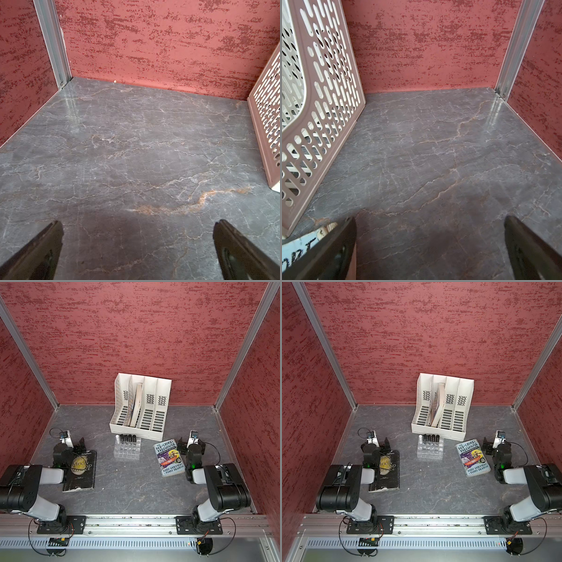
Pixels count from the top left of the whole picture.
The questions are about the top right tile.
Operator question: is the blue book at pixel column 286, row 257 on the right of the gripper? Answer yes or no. No
